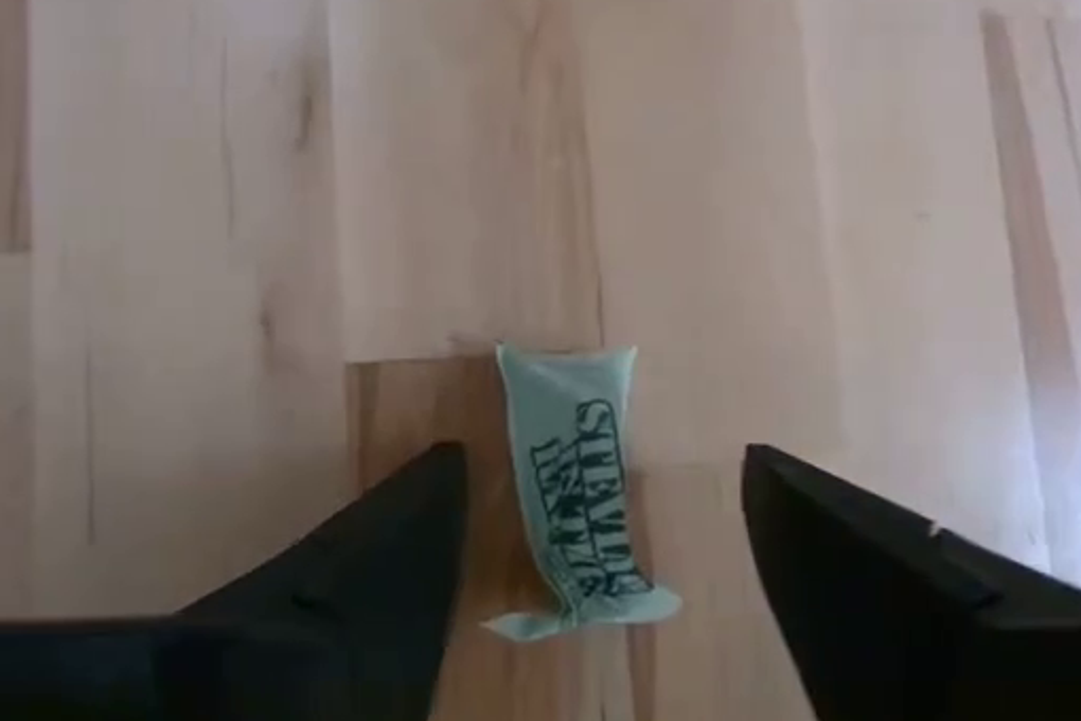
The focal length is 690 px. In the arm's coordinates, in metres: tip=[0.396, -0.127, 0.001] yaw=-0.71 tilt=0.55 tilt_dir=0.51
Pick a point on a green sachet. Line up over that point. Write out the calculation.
Green sachet: pixel (575, 493)
Going straight down, the gripper lands at: (612, 469)
Offset right in the picture ~ -0.006 m
Offset up in the picture ~ -0.004 m
Picture right, in the arm's axes = (cos(yaw), sin(yaw)) = (cos(-0.71), sin(-0.71)) = (0.758, -0.652)
Picture up, in the arm's axes = (-sin(yaw), cos(yaw)) = (0.652, 0.758)
Move = offset right * picture right + offset up * picture up = -0.006 * (0.758, -0.652) + (-0.004) * (0.652, 0.758) = (-0.007, 0.001) m
Goal = tip + move = (0.396, -0.127) + (-0.007, 0.001) = (0.389, -0.126) m
Length of the move = sqrt((-0.007)**2 + 0.001**2) = 0.007 m
Lined up to begin with (within 0.02 m)? 0.007 < 0.02, so yes
